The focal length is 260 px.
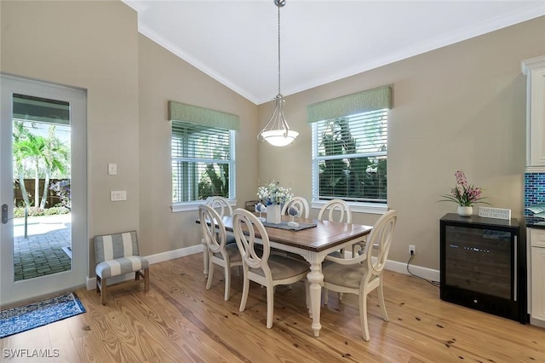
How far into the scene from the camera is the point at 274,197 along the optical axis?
2867 mm

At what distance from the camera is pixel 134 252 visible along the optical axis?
317 cm

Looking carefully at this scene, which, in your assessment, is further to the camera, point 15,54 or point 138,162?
point 138,162

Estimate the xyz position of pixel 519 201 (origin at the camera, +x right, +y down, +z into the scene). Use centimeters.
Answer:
(250, 20, 264)

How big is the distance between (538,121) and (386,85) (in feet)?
5.52

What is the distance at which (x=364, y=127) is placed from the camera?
3.83 meters

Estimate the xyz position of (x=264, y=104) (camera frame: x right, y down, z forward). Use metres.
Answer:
(-0.16, -1.54, 5.22)

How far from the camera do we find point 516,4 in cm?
254

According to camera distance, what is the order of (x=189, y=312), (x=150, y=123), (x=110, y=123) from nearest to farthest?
1. (x=189, y=312)
2. (x=110, y=123)
3. (x=150, y=123)

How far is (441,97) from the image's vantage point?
3.11 metres

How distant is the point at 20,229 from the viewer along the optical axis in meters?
2.65

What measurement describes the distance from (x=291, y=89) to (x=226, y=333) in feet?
12.7

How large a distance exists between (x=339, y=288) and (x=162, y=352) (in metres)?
1.46

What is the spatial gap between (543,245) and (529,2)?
2.28 meters

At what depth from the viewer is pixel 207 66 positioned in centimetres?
442

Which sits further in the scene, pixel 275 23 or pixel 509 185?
pixel 275 23

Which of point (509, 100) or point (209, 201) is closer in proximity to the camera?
point (509, 100)

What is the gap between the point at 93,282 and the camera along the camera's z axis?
9.92 ft

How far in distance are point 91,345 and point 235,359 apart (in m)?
1.15

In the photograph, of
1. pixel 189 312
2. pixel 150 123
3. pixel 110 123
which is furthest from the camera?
pixel 150 123

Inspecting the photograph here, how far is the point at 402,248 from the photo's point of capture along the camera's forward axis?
11.3ft

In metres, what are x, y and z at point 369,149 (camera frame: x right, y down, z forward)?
(1.40, -0.46, 3.80)

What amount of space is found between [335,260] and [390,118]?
227 centimetres
